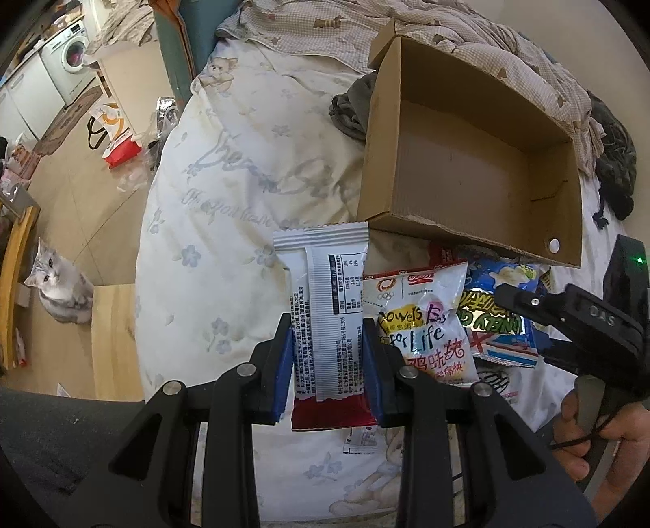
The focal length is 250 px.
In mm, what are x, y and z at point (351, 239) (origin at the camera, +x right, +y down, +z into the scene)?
(11, -10, 112)

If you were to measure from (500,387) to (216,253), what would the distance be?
279mm

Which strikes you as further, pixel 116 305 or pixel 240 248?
pixel 116 305

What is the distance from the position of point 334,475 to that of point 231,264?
213 mm

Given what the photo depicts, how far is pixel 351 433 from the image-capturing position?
175 mm

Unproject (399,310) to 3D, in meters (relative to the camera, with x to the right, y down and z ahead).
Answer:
(0.055, 0.037, 0.178)

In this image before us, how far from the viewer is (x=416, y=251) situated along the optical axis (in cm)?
24.8

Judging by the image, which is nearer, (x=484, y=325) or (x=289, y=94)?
(x=484, y=325)

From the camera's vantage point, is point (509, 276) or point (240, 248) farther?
point (240, 248)

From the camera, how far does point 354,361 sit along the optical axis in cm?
10.4

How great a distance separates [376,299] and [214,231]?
0.162 metres

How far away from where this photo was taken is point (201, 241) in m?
0.219

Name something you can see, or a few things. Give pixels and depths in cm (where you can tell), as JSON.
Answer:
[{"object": "white chip bag", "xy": [427, 325], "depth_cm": 16.8}, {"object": "wooden stool", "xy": [113, 337]}, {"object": "checked quilt", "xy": [406, 29]}, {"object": "dark cloth", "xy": [349, 109], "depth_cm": 27.5}, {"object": "red-and-white bag", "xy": [113, 137]}, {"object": "cat", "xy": [56, 288]}]

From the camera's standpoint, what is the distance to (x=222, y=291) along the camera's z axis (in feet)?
0.677

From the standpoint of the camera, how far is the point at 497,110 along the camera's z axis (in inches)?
8.29

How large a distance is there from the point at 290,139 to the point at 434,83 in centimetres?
18.6

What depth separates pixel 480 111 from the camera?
0.227 meters

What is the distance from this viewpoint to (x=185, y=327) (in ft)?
0.624
